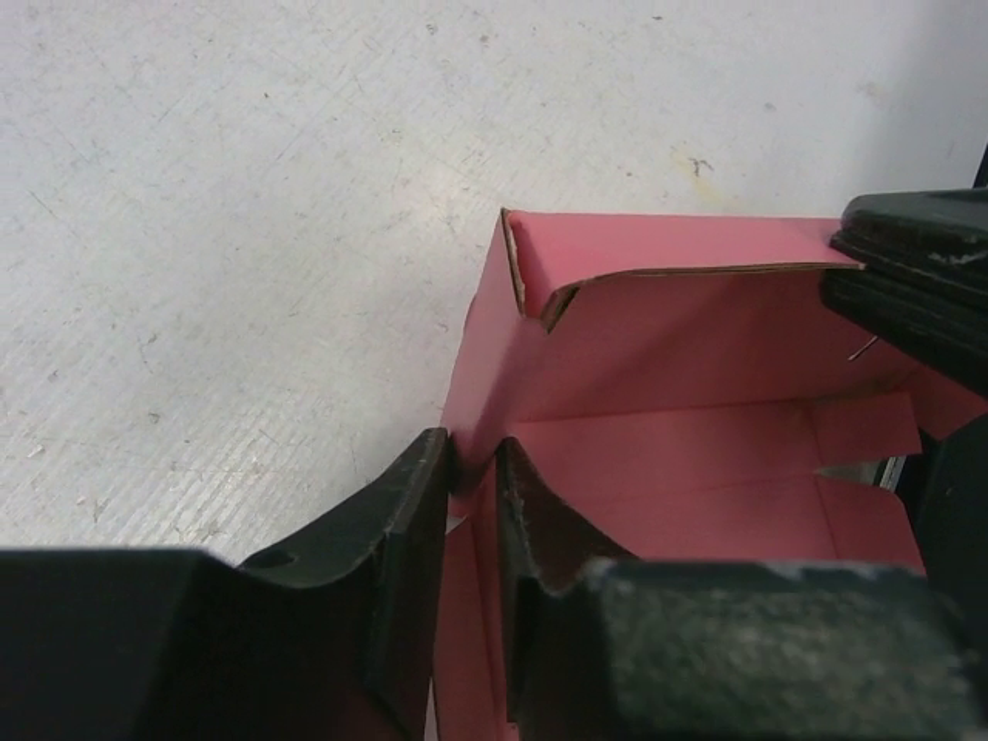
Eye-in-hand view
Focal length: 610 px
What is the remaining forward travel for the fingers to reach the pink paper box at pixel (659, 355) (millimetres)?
17 millimetres along the approach axis.

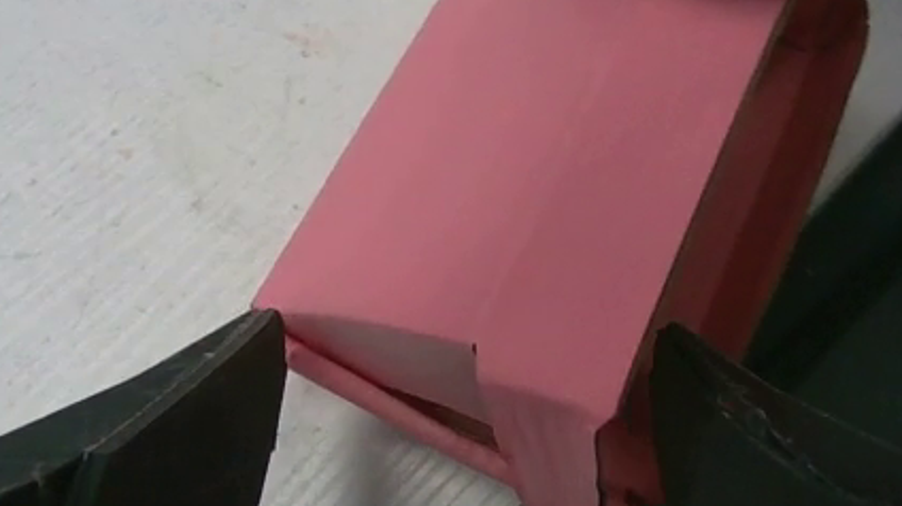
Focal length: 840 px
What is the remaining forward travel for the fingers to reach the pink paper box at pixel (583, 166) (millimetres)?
14 millimetres along the approach axis.

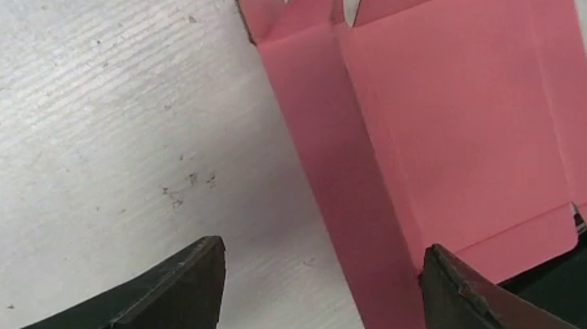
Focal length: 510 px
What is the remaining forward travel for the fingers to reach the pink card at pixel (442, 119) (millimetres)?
94 millimetres along the approach axis.

